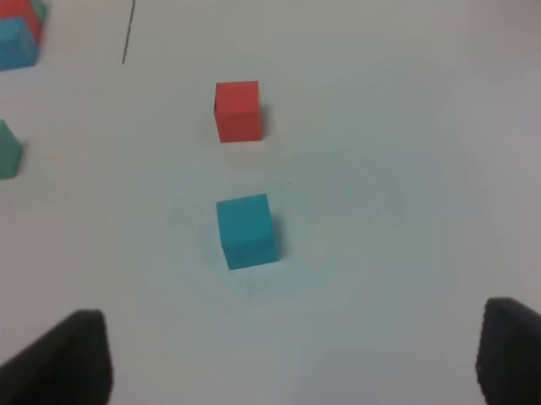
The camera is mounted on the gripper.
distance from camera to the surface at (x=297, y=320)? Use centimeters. 37.2 cm.
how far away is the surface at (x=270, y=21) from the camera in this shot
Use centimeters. 60.3 cm.
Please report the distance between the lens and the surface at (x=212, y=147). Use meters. 0.486 m.
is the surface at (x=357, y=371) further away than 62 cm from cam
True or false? False.
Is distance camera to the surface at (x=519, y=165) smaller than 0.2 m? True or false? False.
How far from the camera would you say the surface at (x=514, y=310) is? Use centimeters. 10.7 cm.
